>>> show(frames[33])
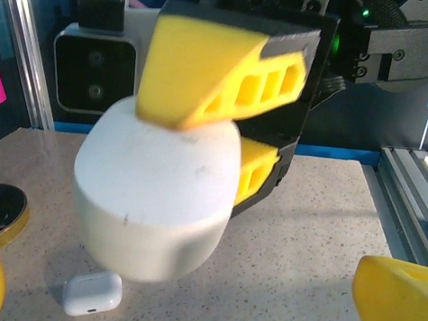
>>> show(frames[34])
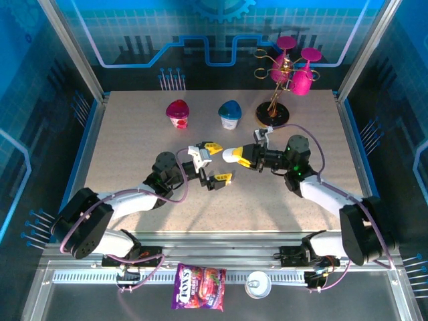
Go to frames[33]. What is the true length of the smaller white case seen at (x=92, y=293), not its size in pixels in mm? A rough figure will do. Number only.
59

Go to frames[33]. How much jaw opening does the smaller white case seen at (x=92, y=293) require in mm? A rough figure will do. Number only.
37

